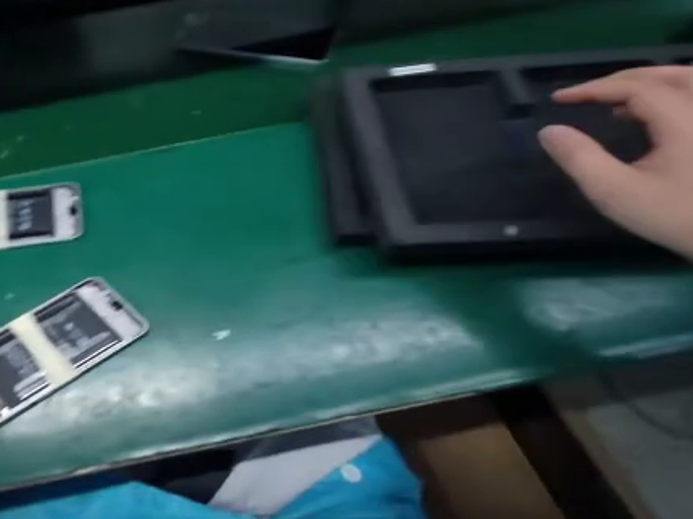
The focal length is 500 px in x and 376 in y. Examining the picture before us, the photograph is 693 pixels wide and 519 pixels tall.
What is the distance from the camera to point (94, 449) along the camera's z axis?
0.32m

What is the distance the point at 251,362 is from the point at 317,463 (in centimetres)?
24.4

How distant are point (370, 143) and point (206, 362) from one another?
0.829 feet

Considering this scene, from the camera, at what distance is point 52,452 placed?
0.31 meters

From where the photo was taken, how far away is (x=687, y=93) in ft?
1.10

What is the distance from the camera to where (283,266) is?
40.8cm

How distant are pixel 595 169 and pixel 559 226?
0.279ft

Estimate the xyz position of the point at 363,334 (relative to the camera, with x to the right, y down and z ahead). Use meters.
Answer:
(0.007, 0.073, 0.396)

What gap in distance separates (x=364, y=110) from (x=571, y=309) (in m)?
0.25

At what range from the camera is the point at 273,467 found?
1.743 ft

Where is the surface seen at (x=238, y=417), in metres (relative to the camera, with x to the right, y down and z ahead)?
(-0.075, 0.148, 0.350)

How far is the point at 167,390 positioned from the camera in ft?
1.13

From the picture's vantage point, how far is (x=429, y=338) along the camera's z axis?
41.0 cm

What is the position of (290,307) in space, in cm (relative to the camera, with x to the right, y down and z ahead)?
(-4.4, 4.9, 39.3)

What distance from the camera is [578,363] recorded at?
477 millimetres

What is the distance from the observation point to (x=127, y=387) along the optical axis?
0.34 meters
